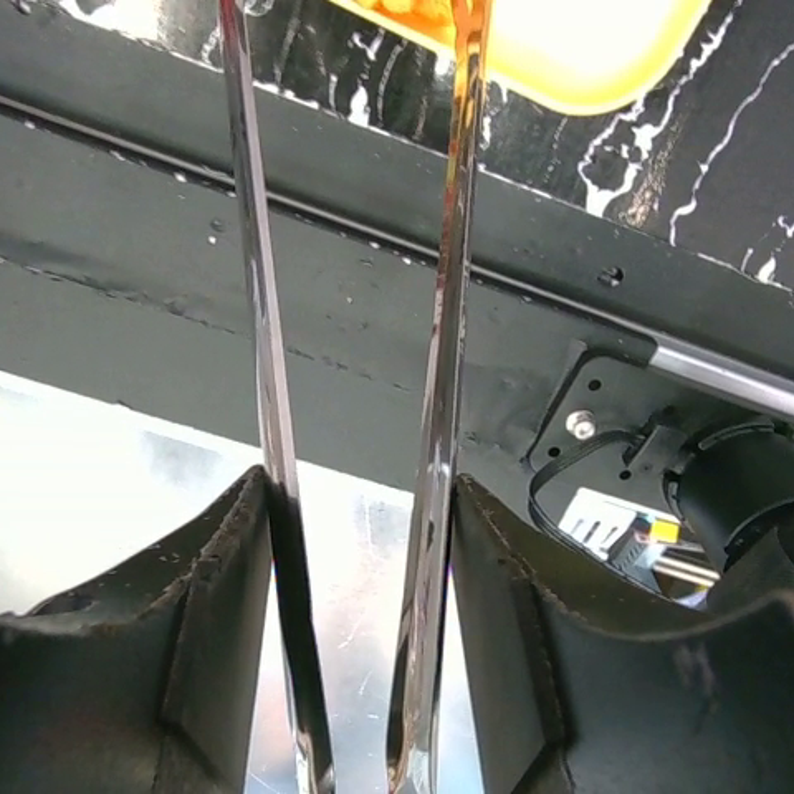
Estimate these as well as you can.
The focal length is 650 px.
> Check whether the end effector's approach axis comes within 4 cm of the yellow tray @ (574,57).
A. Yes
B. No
B.
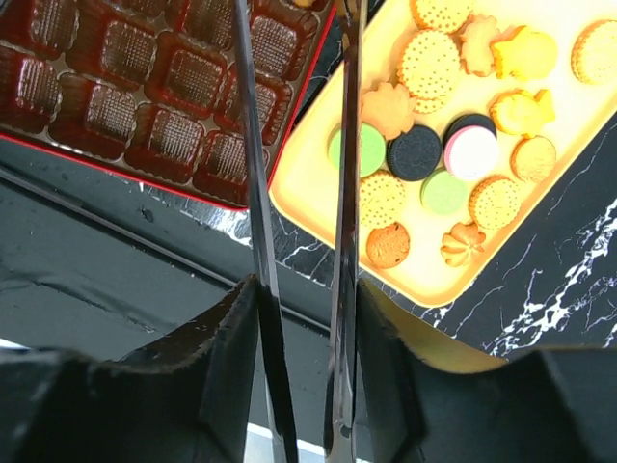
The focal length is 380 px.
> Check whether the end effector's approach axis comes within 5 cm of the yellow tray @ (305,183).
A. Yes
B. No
B.
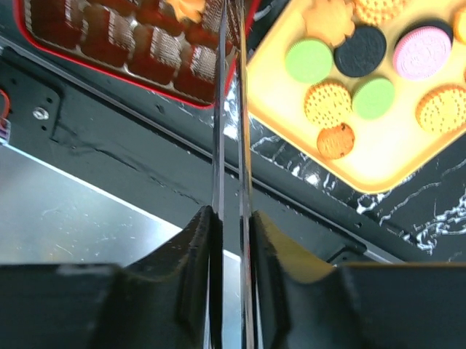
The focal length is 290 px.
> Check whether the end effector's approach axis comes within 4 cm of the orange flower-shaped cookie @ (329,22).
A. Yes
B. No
B.
